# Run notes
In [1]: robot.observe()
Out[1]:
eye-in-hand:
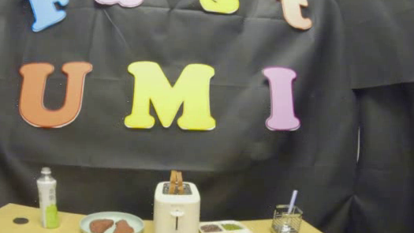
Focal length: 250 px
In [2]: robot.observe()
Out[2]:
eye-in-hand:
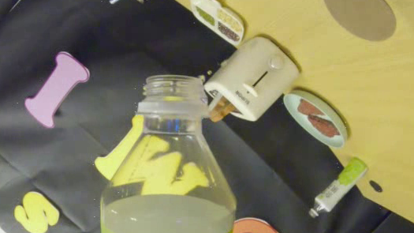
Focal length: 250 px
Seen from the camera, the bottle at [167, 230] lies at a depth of 8.1 cm.
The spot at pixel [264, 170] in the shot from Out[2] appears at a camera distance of 69.3 cm.
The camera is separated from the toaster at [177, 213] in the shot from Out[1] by 60.1 cm.
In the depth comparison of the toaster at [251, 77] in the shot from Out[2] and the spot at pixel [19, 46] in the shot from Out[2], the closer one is the toaster at [251, 77] in the shot from Out[2].
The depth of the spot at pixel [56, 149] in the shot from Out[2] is 66.2 cm.
